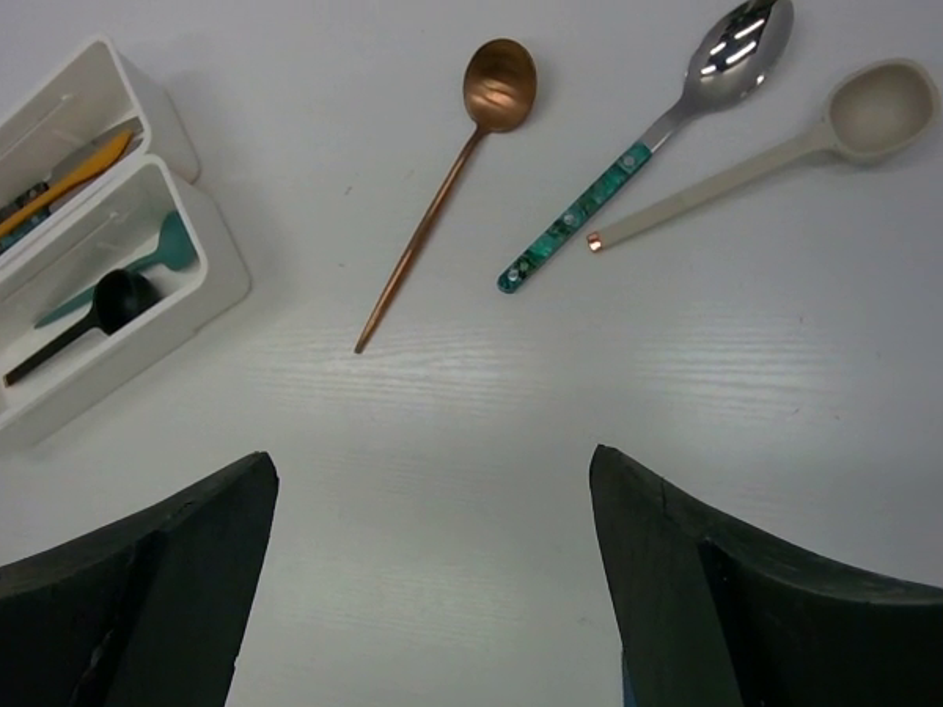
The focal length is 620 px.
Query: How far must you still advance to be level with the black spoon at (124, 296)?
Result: 24.9 cm
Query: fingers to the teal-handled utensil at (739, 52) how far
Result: 30.5 cm
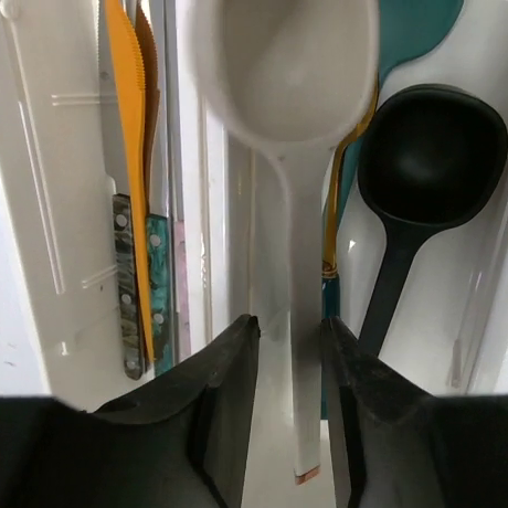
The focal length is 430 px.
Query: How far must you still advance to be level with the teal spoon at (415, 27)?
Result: 7.0 cm
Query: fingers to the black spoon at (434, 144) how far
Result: 7.5 cm
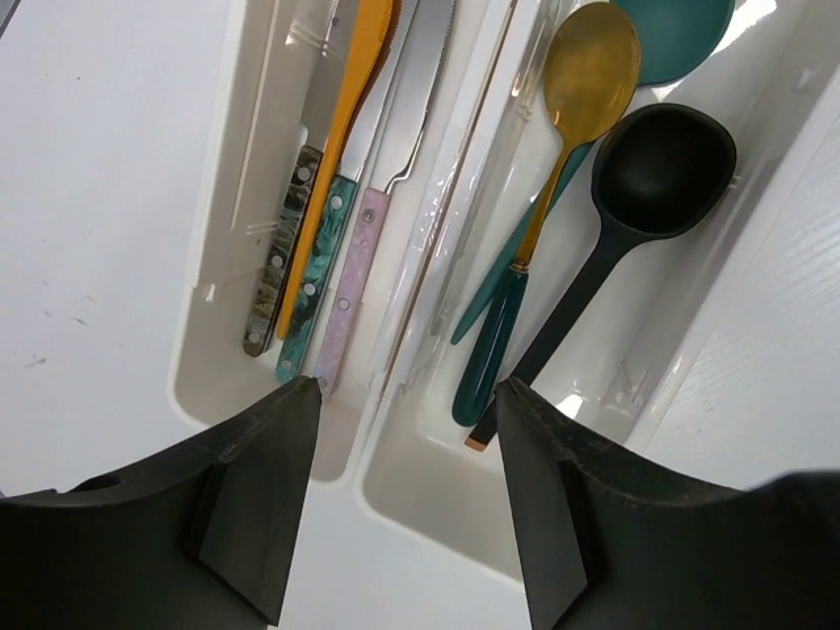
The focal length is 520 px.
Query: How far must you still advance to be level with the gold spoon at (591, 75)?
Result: 10.9 cm
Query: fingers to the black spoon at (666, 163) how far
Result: 12.5 cm
